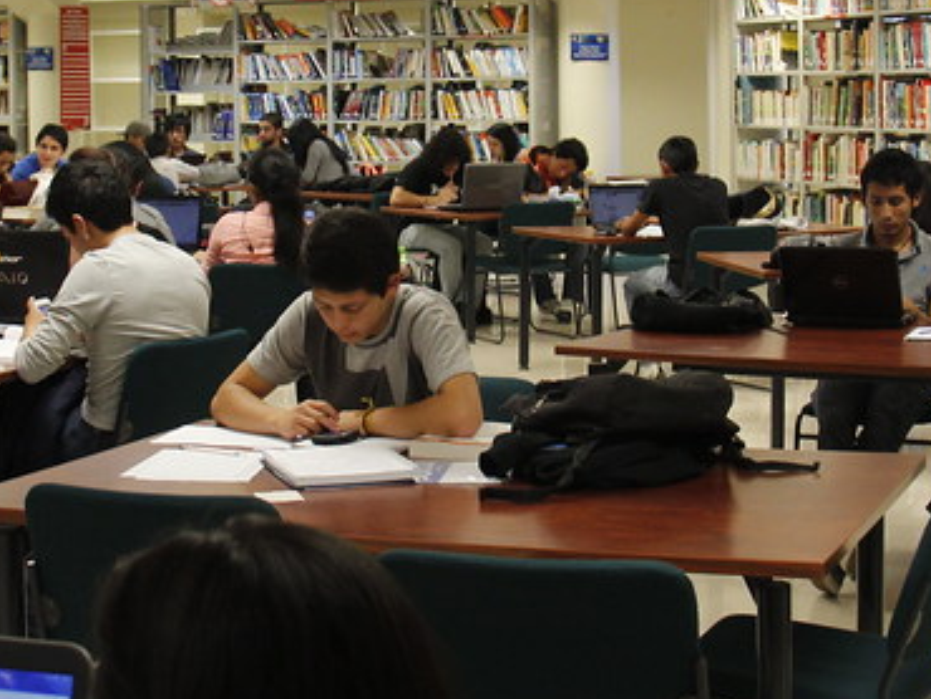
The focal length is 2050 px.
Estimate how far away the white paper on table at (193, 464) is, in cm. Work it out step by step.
Opposite edges: (124, 471), (262, 471)
Actual size: about 27.3 cm
Apparent size = 262 - 124 = 138 px
Depth = focal length * actual size / apparent size = 2050 * 27.3 / 138 = 405.5 cm
